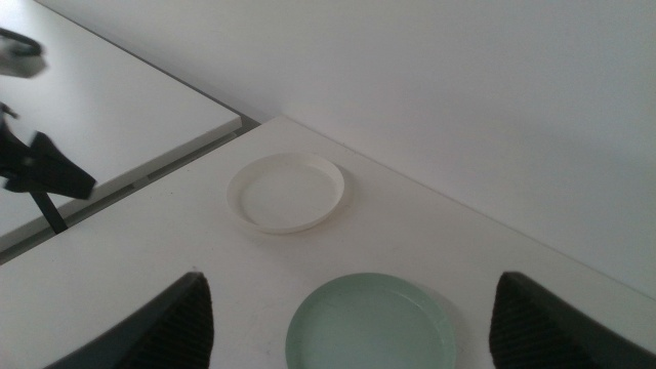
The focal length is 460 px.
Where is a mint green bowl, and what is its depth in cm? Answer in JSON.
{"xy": [371, 323], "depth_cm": 54.7}
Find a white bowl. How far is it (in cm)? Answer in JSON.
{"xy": [285, 192], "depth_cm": 72.4}
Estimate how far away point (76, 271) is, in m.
0.632
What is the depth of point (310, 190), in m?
0.726
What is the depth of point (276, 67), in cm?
85.5
